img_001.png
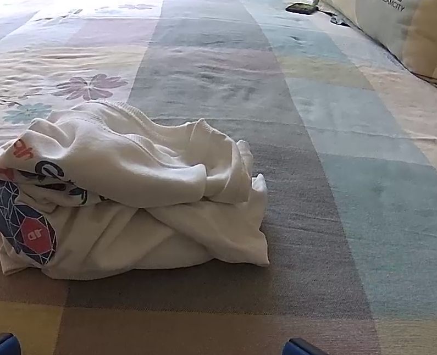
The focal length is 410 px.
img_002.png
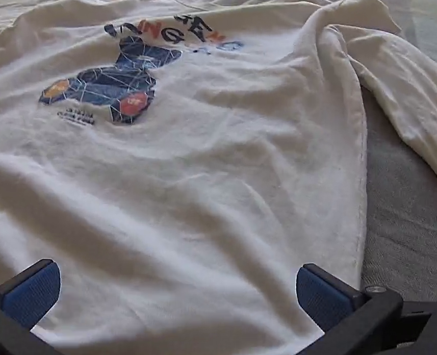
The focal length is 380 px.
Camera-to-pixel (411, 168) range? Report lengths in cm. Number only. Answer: 22.6
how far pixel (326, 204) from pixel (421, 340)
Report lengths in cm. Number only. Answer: 13.7
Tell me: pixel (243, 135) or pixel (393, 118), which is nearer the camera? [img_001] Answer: pixel (243, 135)
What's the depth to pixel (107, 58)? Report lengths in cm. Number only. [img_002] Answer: 30.2
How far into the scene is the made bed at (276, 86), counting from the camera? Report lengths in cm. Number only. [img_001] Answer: 64.9
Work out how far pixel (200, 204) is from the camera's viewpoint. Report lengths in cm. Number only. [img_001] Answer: 30.2
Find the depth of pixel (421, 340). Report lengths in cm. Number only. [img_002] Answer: 6.5
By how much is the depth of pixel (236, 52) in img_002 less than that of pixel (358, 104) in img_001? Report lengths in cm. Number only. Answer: 33.2
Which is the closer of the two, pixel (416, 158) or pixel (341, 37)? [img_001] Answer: pixel (416, 158)
